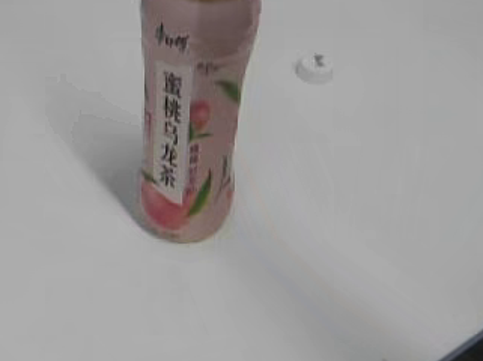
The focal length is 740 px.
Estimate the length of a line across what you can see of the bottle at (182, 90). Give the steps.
Actual span ≈ 5.2 cm
Endpoints: (145, 90), (241, 92)
Span in the image = √((241 - 145)² + (92 - 90)²) = 96 px
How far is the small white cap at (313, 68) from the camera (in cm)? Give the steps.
Actual span ≈ 2.9 cm
Endpoints: (295, 68), (333, 68)
Span in the image = 333 - 295 = 38 px
Depth = focal length · actual span / span in the image = 740 · 2.9 / 38 = 56.5 cm
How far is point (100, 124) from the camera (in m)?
0.553
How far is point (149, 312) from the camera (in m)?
0.447
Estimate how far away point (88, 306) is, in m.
0.449
